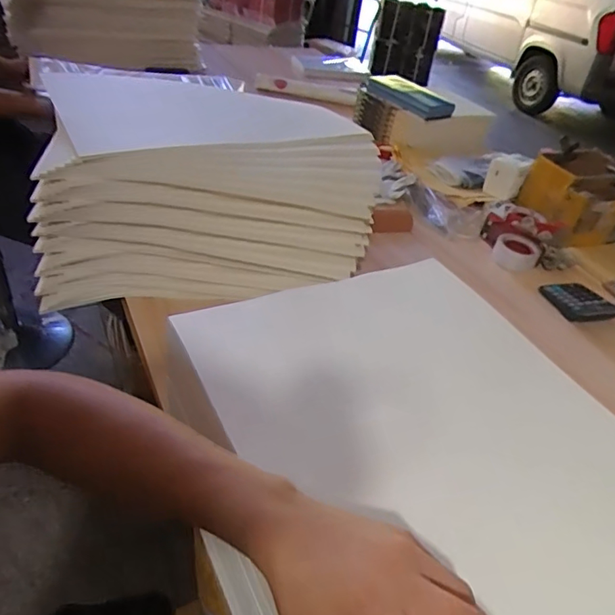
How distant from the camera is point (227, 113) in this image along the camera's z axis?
115.7 centimetres

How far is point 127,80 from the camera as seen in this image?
3.579 ft

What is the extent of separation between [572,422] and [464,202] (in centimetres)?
86.4

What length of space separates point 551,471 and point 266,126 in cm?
97.1

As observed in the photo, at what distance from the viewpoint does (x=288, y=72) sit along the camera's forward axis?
6.579 ft

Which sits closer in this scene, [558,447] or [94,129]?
[558,447]

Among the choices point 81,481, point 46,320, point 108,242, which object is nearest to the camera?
point 81,481

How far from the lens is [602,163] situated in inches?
51.55

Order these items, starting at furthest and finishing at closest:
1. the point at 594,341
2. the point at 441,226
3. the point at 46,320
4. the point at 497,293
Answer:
the point at 46,320
the point at 441,226
the point at 497,293
the point at 594,341

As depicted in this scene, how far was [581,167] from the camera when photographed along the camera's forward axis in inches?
51.86

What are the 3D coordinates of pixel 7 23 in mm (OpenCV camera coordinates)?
(-906, -857, 1516)

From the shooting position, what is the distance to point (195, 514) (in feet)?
1.152

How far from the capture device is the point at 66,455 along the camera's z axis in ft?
1.230

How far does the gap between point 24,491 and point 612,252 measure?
5.472 ft

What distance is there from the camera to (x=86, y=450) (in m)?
0.370

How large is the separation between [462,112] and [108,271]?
1.234 metres

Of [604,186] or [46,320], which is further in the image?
[46,320]

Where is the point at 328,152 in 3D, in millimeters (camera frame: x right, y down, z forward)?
(38, -275, 889)

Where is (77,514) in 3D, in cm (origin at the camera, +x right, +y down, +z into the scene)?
(-63.5, 57.0, 138.4)

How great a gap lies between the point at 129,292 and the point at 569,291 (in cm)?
86.7

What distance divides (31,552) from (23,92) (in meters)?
1.127

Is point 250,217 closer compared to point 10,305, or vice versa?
point 250,217

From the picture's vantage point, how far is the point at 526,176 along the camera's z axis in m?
1.292
